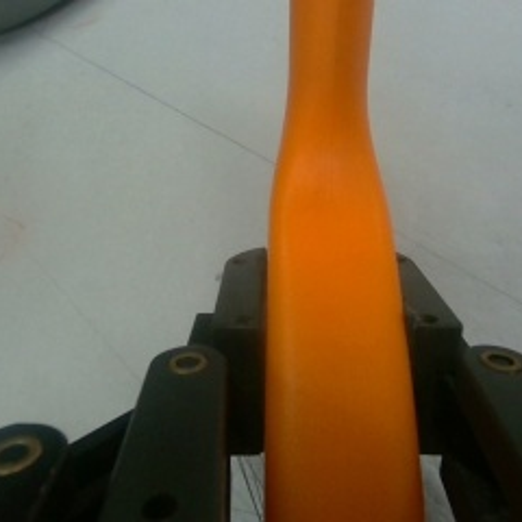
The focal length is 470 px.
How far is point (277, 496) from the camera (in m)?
0.069
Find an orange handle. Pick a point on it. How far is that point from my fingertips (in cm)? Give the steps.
Where the fingertips would meet: pixel (310, 288), depth ≈ 11.2 cm
Orange handle: pixel (340, 407), depth ≈ 7.1 cm
Ahead = object depth − fingertip depth = 7.1 − 11.2 = -4.1 cm
Right of the fingertips ≈ 0.1 cm
Down from the fingertips ≈ 1.6 cm
Total distance = √(ahead² + right² + down²) = √((-4.1)² + 0.1² + 1.6²) = 4.4 cm
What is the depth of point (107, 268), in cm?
19.0
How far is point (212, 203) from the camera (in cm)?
18.7
